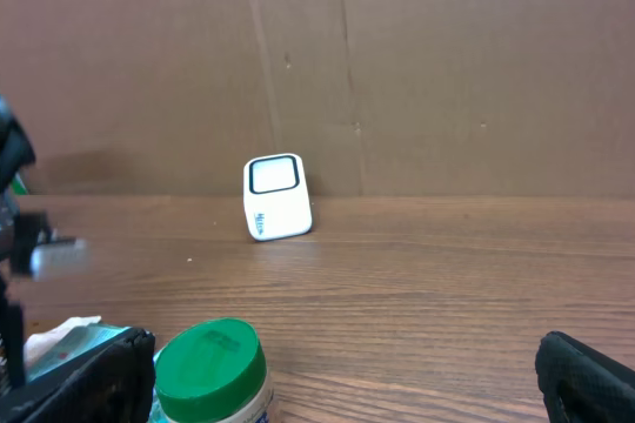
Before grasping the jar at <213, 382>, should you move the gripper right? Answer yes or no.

No.

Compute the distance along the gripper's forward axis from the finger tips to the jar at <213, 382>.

Roughly 86 mm ahead of the tips.

